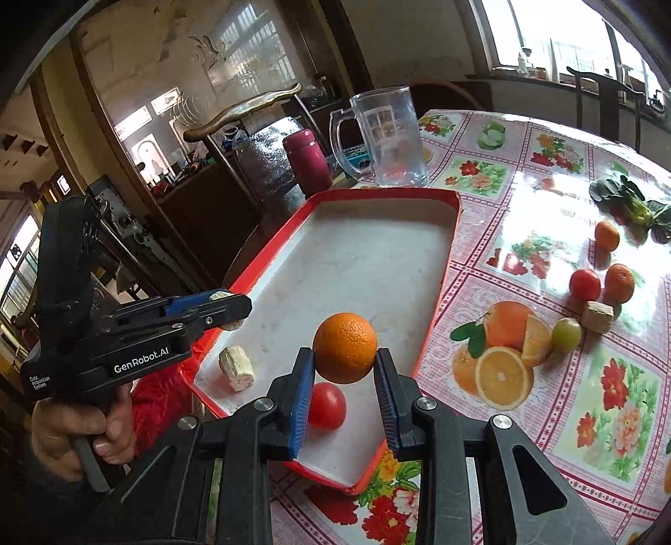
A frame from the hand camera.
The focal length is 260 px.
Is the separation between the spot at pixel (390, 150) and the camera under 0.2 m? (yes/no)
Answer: No.
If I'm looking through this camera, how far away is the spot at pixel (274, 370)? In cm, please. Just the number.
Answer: 21.3
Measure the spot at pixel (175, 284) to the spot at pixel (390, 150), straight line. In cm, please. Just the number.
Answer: 115.7
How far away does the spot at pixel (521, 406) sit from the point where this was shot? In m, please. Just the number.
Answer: 0.129
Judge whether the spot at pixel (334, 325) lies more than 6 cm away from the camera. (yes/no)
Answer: Yes.
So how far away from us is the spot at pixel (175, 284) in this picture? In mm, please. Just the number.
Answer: 1054
